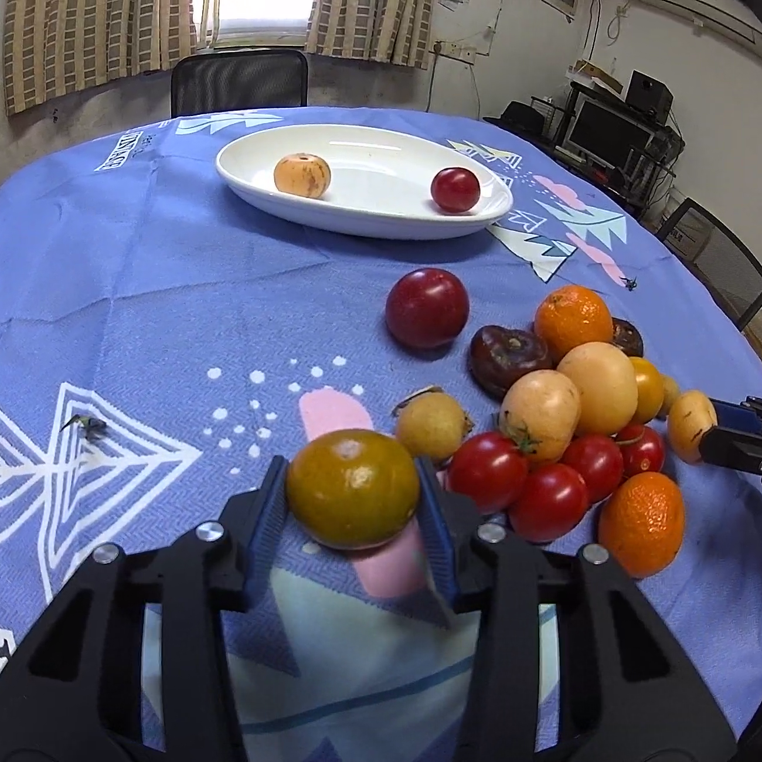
further back: the round yellow fruit at (354, 487) or the white oval plate: the white oval plate
estimated 3D distance, the white oval plate at (377, 194) to the bright orange mandarin at (572, 316): 19.6 cm
the round yellow fruit at (354, 487) width (real): 4.0 cm
